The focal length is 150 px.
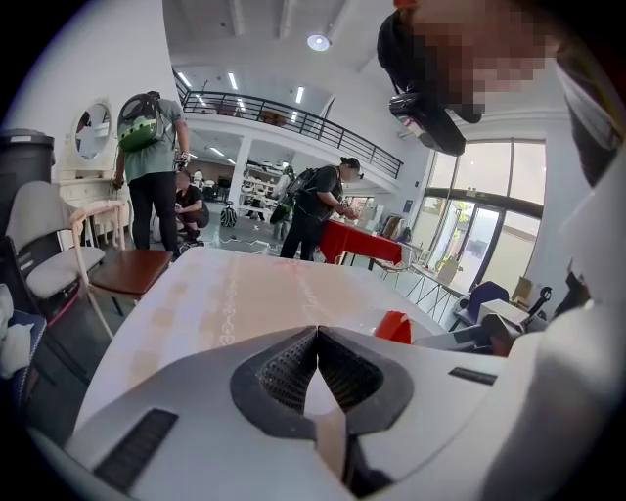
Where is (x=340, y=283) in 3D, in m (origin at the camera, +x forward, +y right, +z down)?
(0.410, 0.072, 0.084)

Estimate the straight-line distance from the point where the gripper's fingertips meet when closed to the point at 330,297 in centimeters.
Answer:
22.6

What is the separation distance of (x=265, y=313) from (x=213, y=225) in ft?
10.52

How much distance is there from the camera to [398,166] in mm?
4832

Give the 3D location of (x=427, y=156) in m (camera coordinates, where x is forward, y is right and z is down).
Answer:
(3.741, 3.788, -3.289)

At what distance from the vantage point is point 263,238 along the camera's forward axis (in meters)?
2.84

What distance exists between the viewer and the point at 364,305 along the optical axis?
13.21 inches

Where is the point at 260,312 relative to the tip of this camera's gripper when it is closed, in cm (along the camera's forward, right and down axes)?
(11.9, -9.9, 4.5)

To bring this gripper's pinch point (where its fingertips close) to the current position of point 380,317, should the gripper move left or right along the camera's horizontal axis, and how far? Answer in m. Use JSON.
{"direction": "right", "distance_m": 0.141}

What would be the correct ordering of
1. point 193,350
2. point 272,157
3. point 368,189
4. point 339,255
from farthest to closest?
point 368,189, point 272,157, point 339,255, point 193,350

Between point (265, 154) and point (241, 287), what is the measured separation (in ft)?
20.12

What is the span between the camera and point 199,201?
5.153 feet

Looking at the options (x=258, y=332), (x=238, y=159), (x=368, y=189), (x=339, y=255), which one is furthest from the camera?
(x=368, y=189)

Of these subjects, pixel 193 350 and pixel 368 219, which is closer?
pixel 193 350

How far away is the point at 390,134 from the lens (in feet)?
14.38

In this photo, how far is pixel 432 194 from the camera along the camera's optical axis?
3.82m

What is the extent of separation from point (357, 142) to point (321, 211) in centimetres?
450.2

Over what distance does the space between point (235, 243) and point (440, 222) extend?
17.169ft

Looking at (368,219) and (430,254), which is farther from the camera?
(368,219)

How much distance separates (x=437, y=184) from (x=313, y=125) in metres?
4.47

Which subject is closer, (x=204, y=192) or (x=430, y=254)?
(x=430, y=254)

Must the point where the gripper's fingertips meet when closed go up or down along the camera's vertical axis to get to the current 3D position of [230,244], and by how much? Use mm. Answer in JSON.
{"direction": "up", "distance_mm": 197}

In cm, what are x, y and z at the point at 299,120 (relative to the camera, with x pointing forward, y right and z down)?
(380.8, -49.5, -426.5)

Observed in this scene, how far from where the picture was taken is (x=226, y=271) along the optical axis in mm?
299

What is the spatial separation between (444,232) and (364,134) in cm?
422.3

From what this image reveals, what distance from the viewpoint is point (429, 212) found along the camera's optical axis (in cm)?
397.5

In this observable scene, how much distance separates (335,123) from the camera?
4028 millimetres
